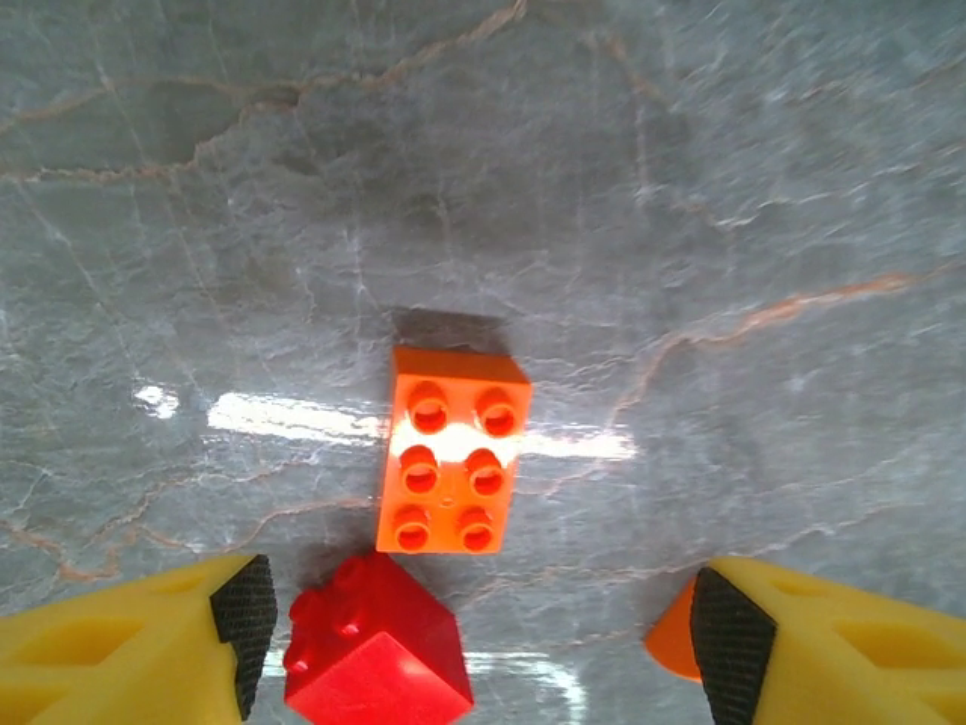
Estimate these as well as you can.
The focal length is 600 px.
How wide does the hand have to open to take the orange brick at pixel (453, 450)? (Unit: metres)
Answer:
0.032 metres wide.
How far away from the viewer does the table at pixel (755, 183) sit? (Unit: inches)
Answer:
About 6.0 inches from the camera.
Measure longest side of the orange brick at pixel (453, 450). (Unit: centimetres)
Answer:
Somewhere around 5.0 centimetres.
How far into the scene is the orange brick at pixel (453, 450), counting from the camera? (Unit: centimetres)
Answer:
13.9 centimetres or so.
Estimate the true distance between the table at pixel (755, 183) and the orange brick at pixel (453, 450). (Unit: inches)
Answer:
It comes to 4.1 inches.
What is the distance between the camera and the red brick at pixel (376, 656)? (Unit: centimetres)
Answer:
Roughly 14.2 centimetres.
